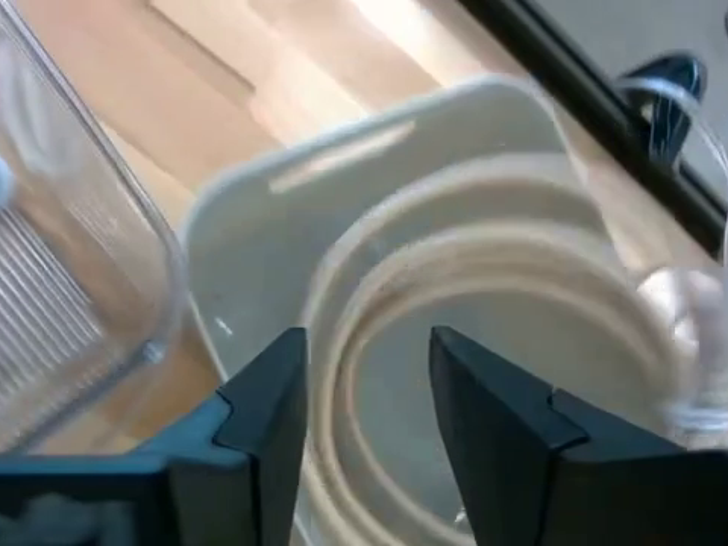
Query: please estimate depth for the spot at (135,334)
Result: 180 millimetres
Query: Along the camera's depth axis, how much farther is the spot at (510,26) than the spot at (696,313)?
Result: 44 millimetres
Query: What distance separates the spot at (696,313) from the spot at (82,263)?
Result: 281 millimetres
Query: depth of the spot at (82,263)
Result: 176 millimetres
